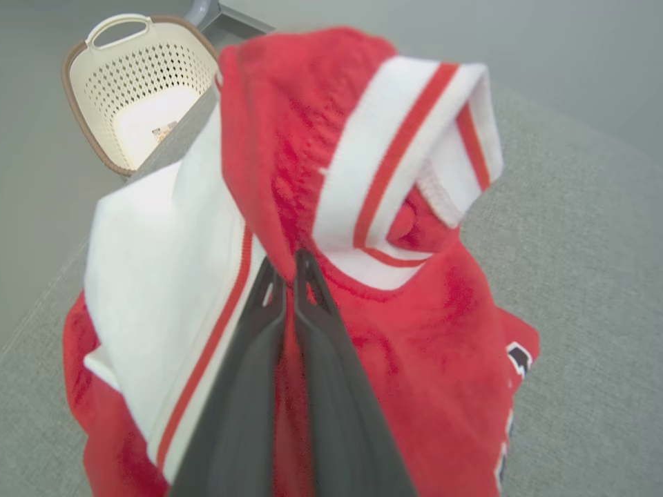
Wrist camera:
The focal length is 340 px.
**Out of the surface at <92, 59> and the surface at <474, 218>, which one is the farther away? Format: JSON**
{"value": "surface at <92, 59>"}

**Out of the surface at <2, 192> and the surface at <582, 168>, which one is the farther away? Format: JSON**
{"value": "surface at <2, 192>"}

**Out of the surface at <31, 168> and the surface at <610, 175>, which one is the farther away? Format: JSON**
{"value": "surface at <31, 168>"}

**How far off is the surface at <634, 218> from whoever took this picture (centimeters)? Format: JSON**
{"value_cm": 25.6}

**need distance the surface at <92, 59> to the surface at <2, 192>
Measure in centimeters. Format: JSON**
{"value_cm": 37.1}

